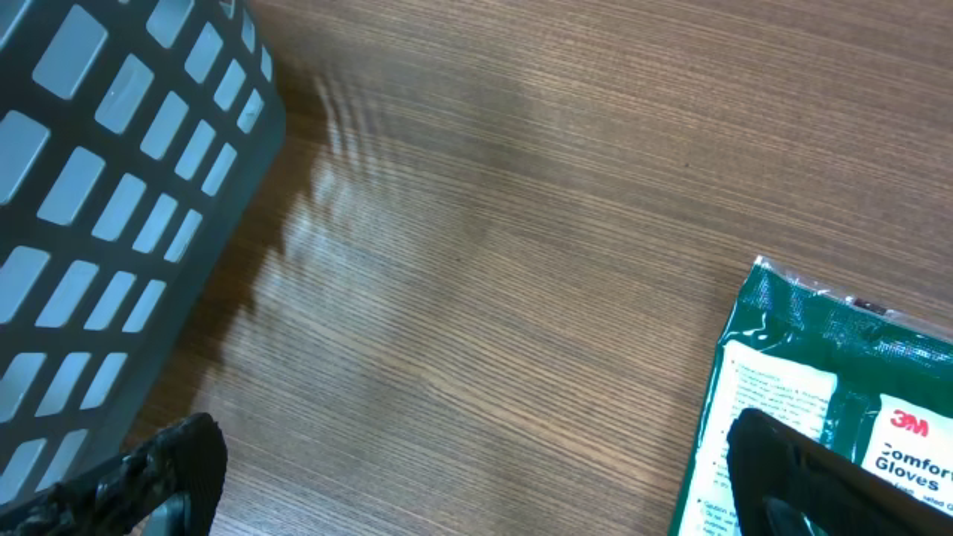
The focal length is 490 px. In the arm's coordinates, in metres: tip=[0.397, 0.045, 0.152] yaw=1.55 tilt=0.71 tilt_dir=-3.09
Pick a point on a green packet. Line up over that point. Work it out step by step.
Green packet: pixel (831, 362)
Where the gripper would land: (497, 411)
Gap right in the picture ≈ 0.164 m
Gap up in the picture ≈ 0.023 m
Picture right, in the arm's axes = (cos(yaw), sin(yaw)) = (cos(1.55), sin(1.55)) = (0.021, 1.000)
Picture up, in the arm's axes = (-sin(yaw), cos(yaw)) = (-1.000, 0.021)
Move = gap right × picture right + gap up × picture up = 0.164 × (0.021, 1.000) + 0.023 × (-1.000, 0.021) = (-0.020, 0.164) m
New position = tip + move = (0.397, 0.045) + (-0.020, 0.164) = (0.377, 0.209) m
Distance to move = √((-0.020)² + 0.164²) = 0.165 m
Lined up before the move (within 0.02 m)? 0.165 ≥ 0.02, so no
